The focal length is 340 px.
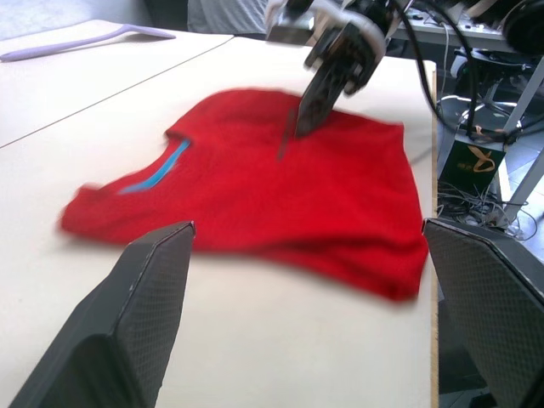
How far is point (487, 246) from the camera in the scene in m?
0.07

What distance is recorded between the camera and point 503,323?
6.5 centimetres

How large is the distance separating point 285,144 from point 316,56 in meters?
0.08

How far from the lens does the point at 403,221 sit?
0.22 m

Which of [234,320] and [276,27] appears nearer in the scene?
[234,320]

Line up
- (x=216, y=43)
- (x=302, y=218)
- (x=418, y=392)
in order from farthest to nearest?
(x=216, y=43) → (x=302, y=218) → (x=418, y=392)

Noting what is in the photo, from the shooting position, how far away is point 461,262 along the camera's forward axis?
8.0 cm

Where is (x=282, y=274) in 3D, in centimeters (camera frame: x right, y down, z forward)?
(0.6, 4.0, 19.0)

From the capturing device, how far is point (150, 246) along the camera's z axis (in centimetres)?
7.3

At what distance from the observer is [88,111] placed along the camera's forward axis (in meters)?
0.39

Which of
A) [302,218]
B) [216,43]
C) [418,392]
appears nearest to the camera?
[418,392]

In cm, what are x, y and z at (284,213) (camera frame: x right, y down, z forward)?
(0.8, 0.6, 22.3)

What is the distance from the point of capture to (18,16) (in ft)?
2.01

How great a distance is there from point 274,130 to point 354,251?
16.5cm

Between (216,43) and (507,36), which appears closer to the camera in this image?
(507,36)

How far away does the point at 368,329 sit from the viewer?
0.17 meters

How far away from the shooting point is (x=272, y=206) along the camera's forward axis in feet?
0.75

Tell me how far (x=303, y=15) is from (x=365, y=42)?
58mm

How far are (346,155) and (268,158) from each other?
0.07 meters

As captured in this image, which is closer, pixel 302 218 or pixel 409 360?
pixel 409 360

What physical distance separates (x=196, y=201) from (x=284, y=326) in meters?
0.11

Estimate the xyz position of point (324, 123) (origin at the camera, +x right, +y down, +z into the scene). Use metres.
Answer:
(0.051, -0.078, 0.327)

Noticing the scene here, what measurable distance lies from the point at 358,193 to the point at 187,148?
0.15 meters
